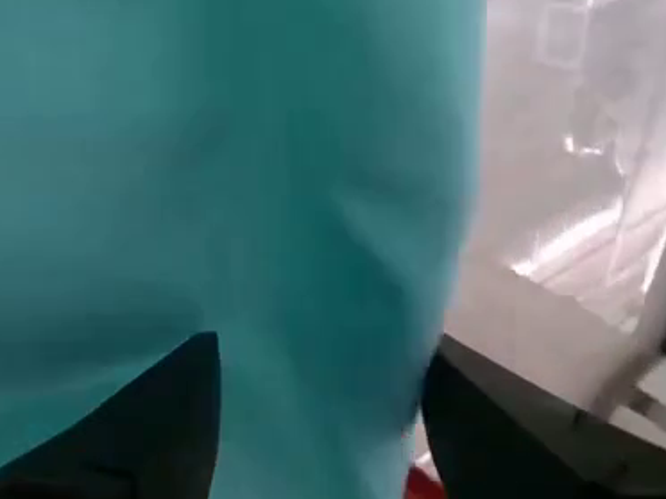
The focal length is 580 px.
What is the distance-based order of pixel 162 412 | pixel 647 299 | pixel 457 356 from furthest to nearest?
pixel 647 299 → pixel 457 356 → pixel 162 412

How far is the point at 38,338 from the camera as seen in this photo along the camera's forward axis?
9.9 cm

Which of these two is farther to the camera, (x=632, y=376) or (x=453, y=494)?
(x=632, y=376)

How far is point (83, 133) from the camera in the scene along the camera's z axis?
0.301 feet

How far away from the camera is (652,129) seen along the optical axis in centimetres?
23.6

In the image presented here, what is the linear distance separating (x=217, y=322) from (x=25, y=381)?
0.039 meters

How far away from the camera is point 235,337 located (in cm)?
12.5

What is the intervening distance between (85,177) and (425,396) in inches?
2.72

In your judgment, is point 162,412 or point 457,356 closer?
point 162,412

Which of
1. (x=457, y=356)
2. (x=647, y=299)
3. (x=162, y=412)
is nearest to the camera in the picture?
(x=162, y=412)

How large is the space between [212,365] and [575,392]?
0.806 ft

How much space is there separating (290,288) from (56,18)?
0.226 feet

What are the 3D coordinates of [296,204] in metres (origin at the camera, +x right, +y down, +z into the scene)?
(-0.008, -0.009, 0.121)

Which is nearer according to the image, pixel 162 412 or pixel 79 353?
pixel 162 412

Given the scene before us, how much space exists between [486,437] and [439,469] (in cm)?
1.8

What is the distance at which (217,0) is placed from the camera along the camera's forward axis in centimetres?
9.8

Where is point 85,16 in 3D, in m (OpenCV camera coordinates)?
(-0.038, -0.036, 0.086)

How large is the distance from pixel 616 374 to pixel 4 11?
0.318 metres

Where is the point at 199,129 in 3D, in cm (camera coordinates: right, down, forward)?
(-2.4, -2.2, 10.4)

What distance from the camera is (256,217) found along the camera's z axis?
0.118 meters

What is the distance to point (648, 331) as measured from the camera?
0.319 m

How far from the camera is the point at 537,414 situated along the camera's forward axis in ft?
0.252

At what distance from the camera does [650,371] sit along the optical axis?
32.6cm
